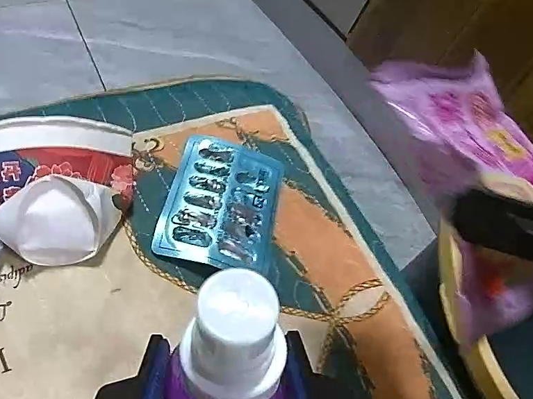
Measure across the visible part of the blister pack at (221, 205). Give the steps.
True span ≈ 6.9 cm
Edge pixels: (168, 193), (274, 217)
Apparent span = √((274 - 168)² + (217 - 193)²) = 109 px
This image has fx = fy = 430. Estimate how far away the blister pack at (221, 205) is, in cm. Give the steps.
Depth = focal length × true span / apparent span = 430 × 6.9 / 109 = 27.2 cm
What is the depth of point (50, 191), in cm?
20.4
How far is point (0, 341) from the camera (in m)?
0.19
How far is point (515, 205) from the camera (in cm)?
11.2
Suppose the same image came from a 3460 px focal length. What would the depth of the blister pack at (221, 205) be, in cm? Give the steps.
Depth = focal length × true span / apparent span = 3460 × 6.9 / 109 = 219.0 cm
